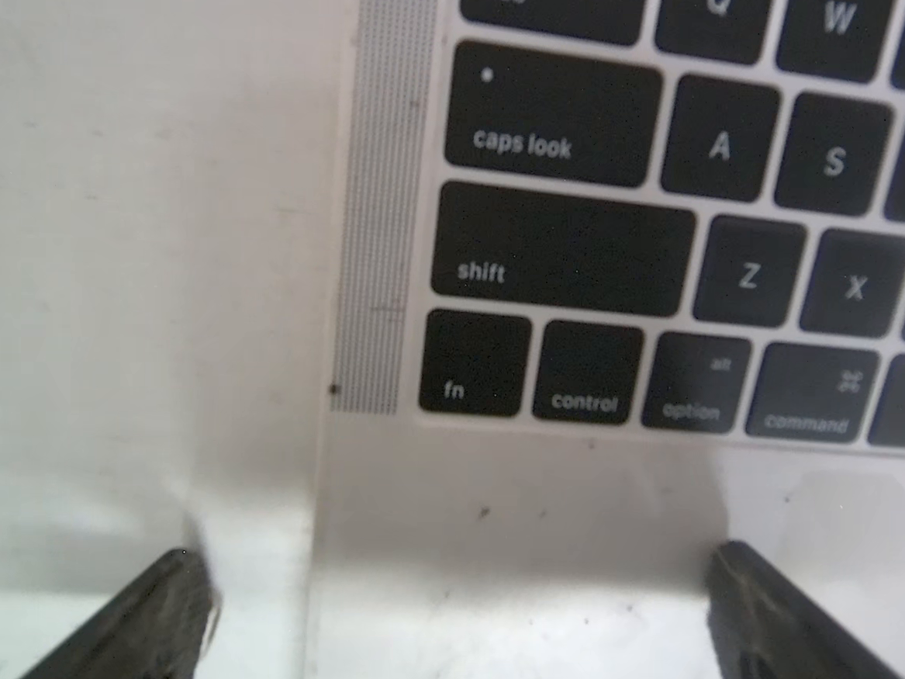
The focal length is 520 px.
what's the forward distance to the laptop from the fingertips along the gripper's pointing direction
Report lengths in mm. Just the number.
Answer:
15
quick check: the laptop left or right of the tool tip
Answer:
right
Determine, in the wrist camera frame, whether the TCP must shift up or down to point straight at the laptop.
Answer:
up
